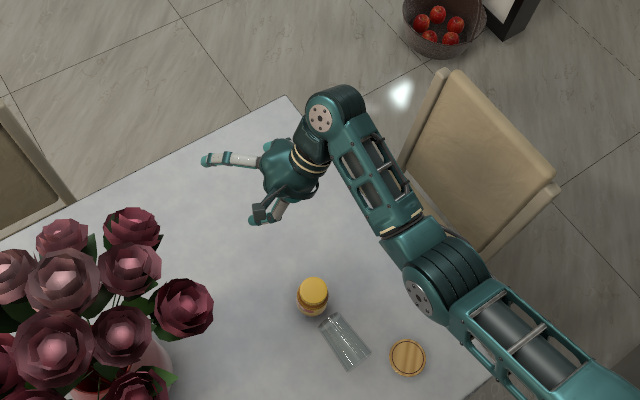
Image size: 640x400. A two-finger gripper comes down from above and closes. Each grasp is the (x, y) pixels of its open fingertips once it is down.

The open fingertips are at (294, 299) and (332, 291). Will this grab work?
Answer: Yes

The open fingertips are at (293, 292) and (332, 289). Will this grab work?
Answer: Yes

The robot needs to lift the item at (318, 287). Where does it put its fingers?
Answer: [[292, 292], [332, 299]]

